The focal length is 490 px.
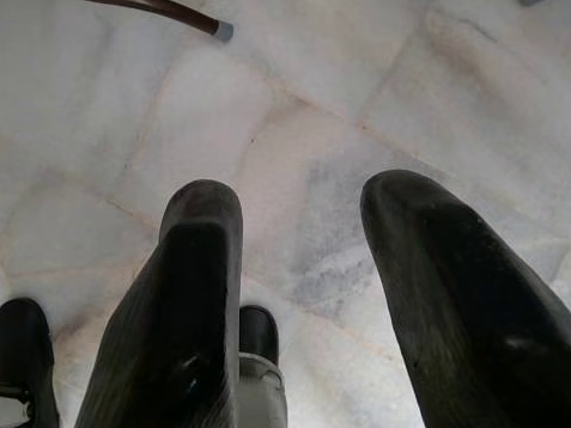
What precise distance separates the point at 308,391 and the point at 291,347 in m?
0.059

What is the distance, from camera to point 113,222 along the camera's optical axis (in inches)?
25.48

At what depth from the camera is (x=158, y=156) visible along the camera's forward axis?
657 millimetres

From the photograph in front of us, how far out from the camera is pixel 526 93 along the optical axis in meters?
0.685

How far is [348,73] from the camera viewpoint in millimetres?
673

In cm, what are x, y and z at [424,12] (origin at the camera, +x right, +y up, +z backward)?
(19.7, 28.7, -68.5)

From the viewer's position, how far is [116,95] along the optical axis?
66.2 cm

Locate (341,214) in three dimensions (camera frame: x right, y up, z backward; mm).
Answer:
(75, 0, -656)

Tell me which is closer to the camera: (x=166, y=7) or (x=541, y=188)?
(x=166, y=7)

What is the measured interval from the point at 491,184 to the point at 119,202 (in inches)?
19.99

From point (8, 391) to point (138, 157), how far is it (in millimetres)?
327

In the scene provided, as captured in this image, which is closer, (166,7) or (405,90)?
(166,7)

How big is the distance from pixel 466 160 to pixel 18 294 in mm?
637

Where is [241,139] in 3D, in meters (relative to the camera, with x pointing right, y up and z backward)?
(-0.062, 0.103, -0.661)

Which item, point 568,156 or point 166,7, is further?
point 568,156

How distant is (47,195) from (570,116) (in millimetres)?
733

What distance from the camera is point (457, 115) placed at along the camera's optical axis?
0.676 metres

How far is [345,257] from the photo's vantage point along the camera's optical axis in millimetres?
652

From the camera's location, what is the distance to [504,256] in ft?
0.236

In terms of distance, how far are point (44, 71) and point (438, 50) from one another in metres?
0.565

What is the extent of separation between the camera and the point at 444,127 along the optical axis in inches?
26.49
